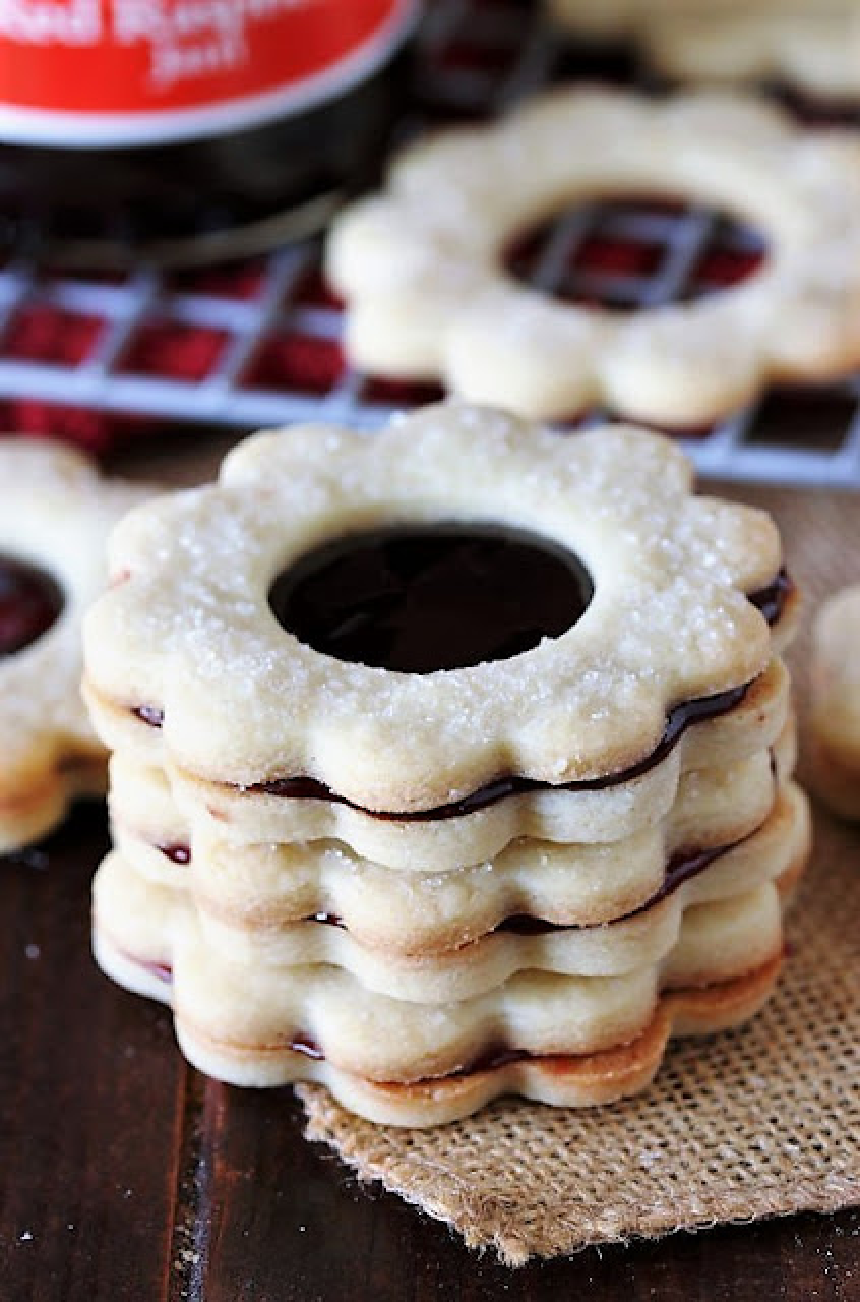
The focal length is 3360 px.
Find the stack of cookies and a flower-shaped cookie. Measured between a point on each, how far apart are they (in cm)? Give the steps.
Stack of cookies: at (446, 763), depth ≈ 28.6 cm
Flower-shaped cookie: at (403, 684), depth ≈ 29.4 cm
Gap across the image ≈ 0.8 cm
Depth gap = 29.4 - 28.6 = 0.8 cm
Distance = sqrt(gap across the image^2 + depth gap^2) = sqrt(0.8^2 + 0.8^2) = 1.1 cm
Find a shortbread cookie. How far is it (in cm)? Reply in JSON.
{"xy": [460, 963], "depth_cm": 29.7}
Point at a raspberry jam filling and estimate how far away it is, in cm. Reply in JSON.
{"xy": [432, 597], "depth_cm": 30.7}
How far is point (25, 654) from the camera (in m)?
0.349
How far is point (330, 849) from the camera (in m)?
0.295
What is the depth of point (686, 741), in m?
0.301
